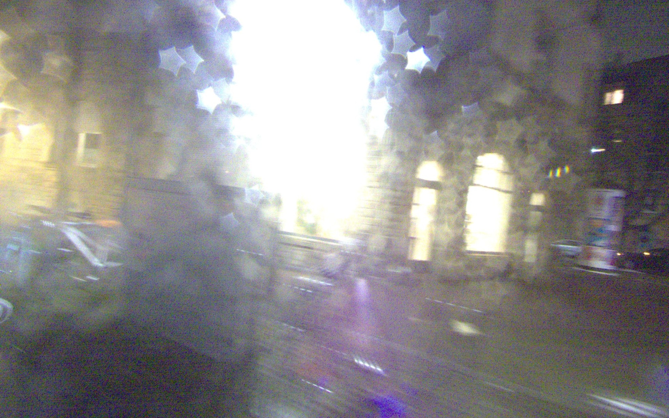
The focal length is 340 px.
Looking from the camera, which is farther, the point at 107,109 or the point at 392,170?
the point at 107,109

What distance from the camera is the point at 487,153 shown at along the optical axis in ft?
29.8

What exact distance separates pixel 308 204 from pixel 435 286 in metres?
3.59

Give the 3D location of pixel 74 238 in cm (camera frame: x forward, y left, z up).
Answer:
(436, 332, -24)

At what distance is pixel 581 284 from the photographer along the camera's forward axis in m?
10.5

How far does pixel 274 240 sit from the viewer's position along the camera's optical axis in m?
3.36

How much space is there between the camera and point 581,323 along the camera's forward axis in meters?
5.95

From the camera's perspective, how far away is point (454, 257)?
8593 mm

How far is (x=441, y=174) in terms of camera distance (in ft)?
28.1

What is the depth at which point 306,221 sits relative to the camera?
9.00m

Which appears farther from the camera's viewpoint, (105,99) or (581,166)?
(581,166)

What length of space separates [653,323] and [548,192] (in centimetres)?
482

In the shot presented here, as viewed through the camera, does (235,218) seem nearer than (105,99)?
Yes

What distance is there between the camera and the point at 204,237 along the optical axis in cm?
319

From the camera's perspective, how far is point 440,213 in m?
8.42

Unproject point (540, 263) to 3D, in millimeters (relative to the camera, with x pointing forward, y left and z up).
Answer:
(11718, -6980, -1465)

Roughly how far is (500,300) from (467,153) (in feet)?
11.5

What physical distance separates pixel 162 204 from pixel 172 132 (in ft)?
22.9

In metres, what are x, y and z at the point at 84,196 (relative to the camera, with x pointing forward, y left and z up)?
(10.36, 7.59, 0.63)

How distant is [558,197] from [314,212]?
8.67m

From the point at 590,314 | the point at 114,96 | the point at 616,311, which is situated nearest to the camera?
the point at 590,314

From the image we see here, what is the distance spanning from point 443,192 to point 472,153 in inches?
51.5

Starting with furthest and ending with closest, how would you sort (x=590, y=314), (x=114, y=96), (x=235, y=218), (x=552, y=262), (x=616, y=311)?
1. (x=552, y=262)
2. (x=114, y=96)
3. (x=616, y=311)
4. (x=590, y=314)
5. (x=235, y=218)
